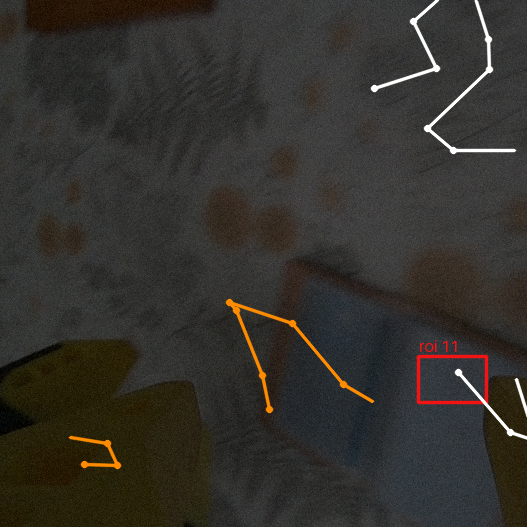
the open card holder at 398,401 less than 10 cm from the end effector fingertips No
